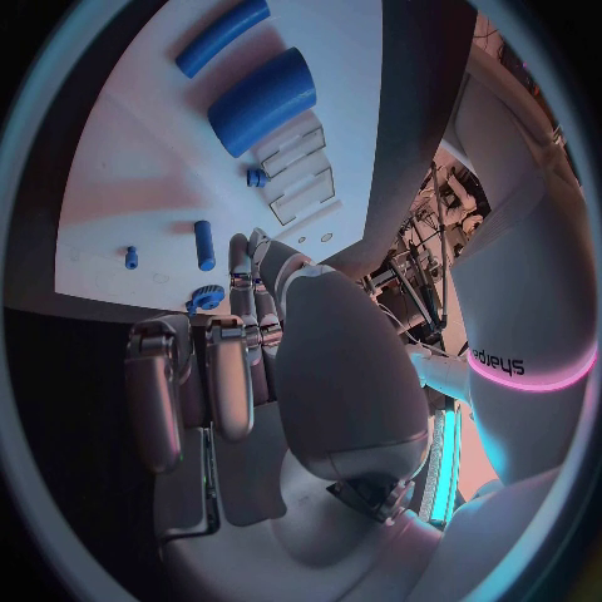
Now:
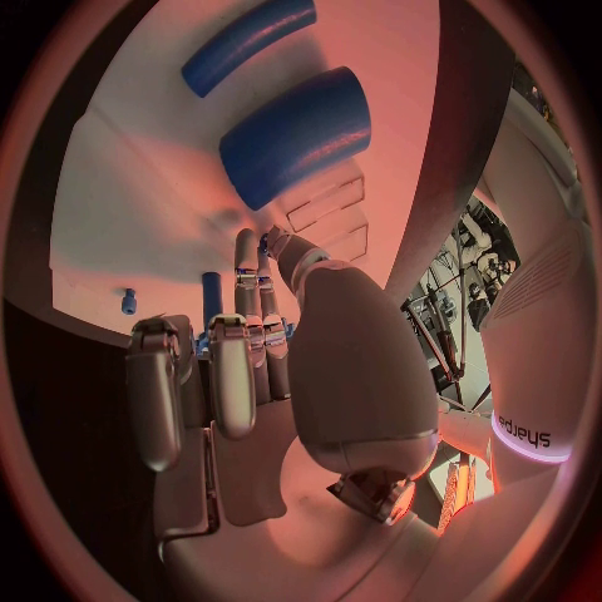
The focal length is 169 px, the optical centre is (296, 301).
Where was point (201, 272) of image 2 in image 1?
[193, 222]
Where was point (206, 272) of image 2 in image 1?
[198, 221]
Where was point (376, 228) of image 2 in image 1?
[344, 175]
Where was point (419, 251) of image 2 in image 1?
[392, 200]
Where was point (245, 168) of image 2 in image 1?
[228, 126]
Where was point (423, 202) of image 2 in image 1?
[387, 150]
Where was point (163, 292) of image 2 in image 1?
[161, 246]
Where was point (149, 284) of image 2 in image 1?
[149, 240]
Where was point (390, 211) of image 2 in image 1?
[354, 158]
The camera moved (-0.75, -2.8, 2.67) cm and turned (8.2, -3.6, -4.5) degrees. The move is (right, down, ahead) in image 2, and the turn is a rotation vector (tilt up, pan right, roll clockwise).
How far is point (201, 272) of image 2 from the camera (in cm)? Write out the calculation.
Same point in image 1: (193, 222)
Lens distortion: too large to triangulate
Estimated depth: about 12.2 cm
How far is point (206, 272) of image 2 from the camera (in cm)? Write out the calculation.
Same point in image 1: (198, 221)
Lens distortion: too large to triangulate
Estimated depth: about 12.4 cm
